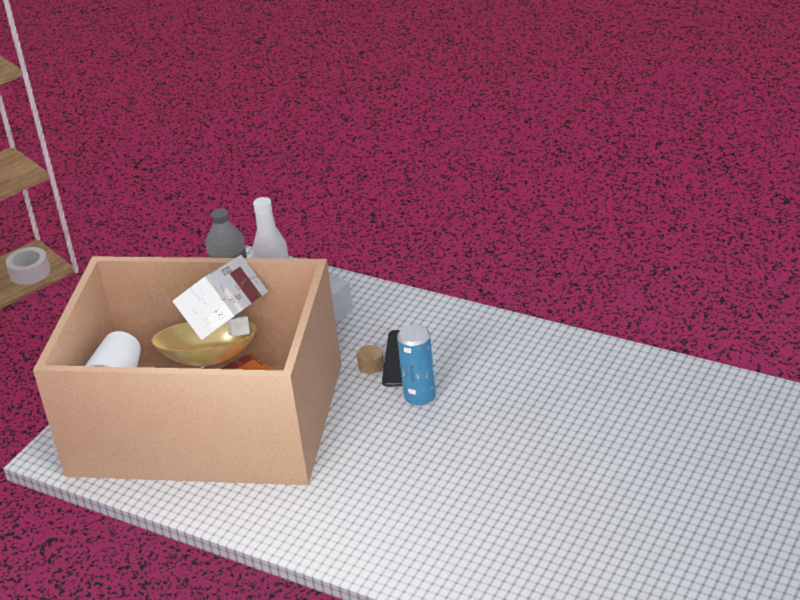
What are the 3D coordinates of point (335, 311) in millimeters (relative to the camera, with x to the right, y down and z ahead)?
(-114, 20, 2719)

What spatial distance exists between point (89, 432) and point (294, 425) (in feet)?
1.088

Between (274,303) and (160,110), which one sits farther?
(160,110)

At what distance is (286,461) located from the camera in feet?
7.801

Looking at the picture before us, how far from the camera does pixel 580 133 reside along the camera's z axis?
180.53 inches

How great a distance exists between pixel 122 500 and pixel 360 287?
63.7cm

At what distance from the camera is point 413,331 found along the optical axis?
8.118 feet

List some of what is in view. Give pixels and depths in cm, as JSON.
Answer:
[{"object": "block", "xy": [238, 326], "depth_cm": 249.5}, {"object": "cylinder", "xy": [370, 359], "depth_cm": 259.7}]

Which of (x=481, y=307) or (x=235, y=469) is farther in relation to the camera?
(x=481, y=307)

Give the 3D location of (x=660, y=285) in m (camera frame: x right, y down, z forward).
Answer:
(0.666, -0.037, 3.944)

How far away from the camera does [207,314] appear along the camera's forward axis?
2.341 metres

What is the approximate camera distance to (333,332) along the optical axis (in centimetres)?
256.8

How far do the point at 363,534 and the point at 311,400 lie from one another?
23.7 cm

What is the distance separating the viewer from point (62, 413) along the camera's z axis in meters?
2.385

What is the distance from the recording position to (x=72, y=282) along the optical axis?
13.746ft

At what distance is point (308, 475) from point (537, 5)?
127.03 inches

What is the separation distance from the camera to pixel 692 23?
5088 mm

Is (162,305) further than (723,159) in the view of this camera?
No
